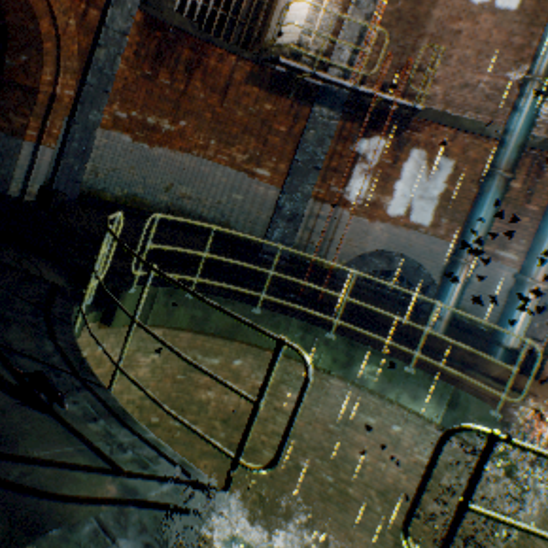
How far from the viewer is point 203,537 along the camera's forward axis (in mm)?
4134

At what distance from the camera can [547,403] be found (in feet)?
42.3

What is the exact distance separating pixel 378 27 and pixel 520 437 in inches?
322

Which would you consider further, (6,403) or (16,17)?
(16,17)

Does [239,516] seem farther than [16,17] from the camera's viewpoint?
No

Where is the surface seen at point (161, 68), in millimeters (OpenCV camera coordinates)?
(-2411, -4406, 12411)

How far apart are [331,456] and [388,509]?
1.25 m

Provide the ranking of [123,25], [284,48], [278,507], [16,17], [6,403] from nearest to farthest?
1. [6,403]
2. [16,17]
3. [123,25]
4. [278,507]
5. [284,48]

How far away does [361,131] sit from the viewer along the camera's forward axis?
43.6 ft

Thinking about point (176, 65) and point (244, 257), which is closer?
point (176, 65)

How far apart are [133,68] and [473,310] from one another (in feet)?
29.6

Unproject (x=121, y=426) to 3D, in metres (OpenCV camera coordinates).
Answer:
(-1.26, 1.23, 4.91)

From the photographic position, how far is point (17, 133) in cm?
1053

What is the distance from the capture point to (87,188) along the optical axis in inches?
480

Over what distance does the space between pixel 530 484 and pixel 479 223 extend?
212 inches

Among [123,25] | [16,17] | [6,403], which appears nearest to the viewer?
[6,403]

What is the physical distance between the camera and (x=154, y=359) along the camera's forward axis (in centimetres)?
1092

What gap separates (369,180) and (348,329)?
4.01 meters

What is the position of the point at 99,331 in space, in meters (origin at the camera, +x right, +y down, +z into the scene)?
(-2.83, 0.92, 9.49)

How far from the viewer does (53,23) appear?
9988 millimetres

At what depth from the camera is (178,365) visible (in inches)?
448

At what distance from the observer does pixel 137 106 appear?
12.3m

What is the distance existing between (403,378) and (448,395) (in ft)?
2.46
